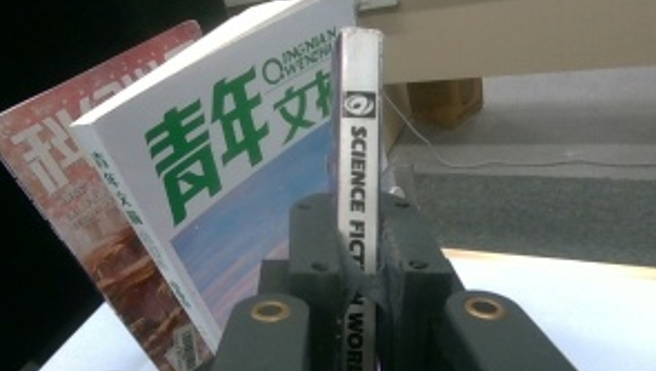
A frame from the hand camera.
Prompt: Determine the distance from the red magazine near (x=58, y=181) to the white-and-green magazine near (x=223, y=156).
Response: 0.109 m

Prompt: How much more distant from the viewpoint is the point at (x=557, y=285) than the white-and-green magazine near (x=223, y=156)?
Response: 0.132 m

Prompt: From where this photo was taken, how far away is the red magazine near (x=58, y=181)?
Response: 0.291 m

